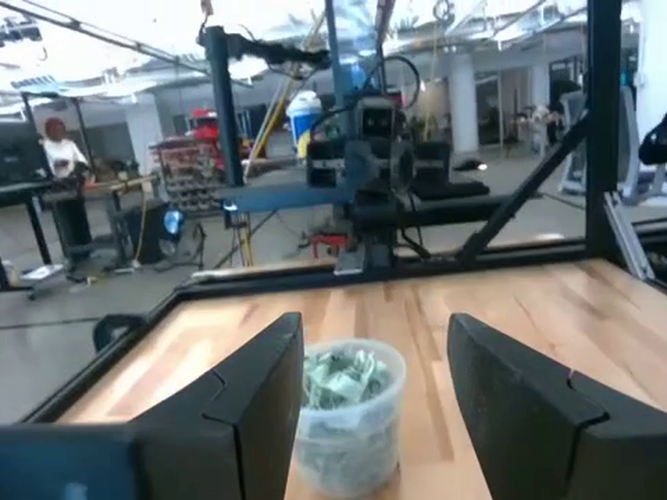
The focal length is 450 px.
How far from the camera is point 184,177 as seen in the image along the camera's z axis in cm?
344.3

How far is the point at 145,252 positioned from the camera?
10.796ft

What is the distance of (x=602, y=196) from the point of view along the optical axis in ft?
1.964

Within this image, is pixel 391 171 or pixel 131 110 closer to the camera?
pixel 391 171

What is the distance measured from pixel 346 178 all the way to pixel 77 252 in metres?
3.422

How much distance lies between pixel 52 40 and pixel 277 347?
4230 millimetres

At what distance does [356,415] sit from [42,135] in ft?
13.201

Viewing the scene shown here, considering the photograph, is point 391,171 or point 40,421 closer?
point 40,421

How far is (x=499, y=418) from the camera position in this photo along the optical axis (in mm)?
79

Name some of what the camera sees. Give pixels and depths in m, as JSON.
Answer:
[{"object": "cup", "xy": [342, 414], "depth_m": 0.268}]

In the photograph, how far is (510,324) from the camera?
0.432m

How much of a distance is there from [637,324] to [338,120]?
39.6 cm

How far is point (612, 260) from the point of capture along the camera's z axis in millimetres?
557

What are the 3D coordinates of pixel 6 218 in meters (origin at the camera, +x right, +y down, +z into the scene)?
(-2.533, -0.243, 3.468)

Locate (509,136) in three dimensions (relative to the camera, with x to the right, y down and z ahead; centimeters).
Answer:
(137.0, -88.3, 349.4)

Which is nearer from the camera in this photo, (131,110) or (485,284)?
(485,284)

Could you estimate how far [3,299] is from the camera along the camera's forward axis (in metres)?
3.071

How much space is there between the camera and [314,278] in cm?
58.9
